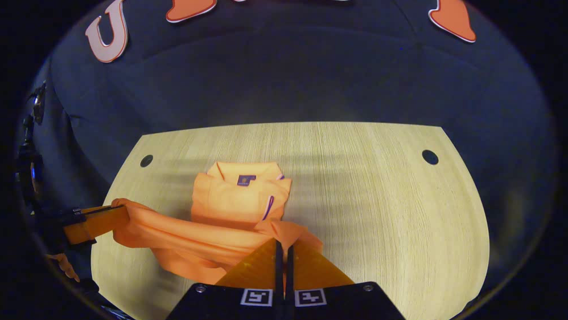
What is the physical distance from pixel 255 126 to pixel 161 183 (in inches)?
13.05

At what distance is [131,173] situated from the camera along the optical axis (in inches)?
17.53

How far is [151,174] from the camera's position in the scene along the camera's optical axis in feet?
1.42

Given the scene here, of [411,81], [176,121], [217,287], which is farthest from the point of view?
[176,121]

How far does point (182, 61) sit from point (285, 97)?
280mm

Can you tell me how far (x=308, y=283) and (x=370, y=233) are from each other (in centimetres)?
27.3

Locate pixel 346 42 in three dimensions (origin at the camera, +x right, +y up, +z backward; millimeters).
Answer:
(124, 261, -273)

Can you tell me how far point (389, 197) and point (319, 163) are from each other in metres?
0.19

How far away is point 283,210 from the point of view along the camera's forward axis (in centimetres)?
34.3

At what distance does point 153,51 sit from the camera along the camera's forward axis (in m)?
0.28

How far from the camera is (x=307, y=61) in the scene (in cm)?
33.3

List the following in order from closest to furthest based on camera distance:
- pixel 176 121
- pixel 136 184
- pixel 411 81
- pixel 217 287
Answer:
pixel 217 287, pixel 411 81, pixel 136 184, pixel 176 121

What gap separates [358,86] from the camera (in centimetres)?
37.8

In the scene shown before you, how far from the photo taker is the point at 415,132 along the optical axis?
0.47m

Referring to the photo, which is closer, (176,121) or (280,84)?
(280,84)

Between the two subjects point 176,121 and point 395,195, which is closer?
point 395,195

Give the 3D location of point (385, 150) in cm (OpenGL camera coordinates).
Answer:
(27.0, 3.1, -43.7)

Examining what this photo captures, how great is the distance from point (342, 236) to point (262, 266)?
247 mm

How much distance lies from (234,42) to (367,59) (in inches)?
10.91

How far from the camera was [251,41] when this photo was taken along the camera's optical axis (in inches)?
11.47

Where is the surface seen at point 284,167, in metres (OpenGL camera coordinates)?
(0.002, -0.020, -0.426)

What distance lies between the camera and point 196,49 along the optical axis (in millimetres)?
299

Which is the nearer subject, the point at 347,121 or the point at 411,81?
the point at 411,81
